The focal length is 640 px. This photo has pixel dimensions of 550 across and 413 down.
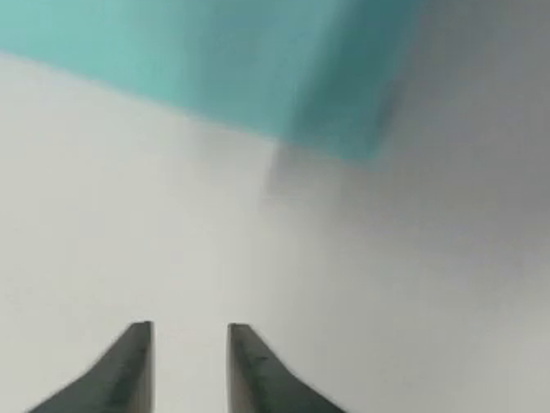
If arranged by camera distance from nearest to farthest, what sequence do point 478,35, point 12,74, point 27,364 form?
point 478,35, point 12,74, point 27,364

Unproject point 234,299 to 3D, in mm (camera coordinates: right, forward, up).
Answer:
(-16, 229, -33)

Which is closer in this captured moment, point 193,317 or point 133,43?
point 133,43

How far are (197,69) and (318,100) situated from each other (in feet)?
0.118

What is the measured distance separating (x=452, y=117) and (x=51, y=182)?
0.143 metres

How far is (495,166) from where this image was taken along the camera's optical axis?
0.585 feet

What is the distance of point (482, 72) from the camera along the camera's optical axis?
0.170 m

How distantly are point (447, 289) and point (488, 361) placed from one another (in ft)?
0.090

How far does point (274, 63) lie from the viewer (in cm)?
17.8

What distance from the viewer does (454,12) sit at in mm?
166

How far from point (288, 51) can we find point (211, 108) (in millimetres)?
32

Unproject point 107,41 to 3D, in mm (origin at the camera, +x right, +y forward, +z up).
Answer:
(-51, 193, 49)

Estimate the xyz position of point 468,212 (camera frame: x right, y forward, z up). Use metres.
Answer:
(0.052, 0.186, -0.002)

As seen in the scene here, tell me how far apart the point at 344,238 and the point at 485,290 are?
0.141 ft

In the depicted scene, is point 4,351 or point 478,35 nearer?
point 478,35

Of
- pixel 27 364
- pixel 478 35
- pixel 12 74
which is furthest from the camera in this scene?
pixel 27 364

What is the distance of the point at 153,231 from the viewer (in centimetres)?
22.9

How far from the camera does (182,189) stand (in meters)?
0.216

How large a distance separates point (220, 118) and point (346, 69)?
42 mm

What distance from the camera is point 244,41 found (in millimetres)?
177

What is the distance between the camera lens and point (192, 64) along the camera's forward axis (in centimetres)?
18.7

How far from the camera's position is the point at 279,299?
0.222 meters
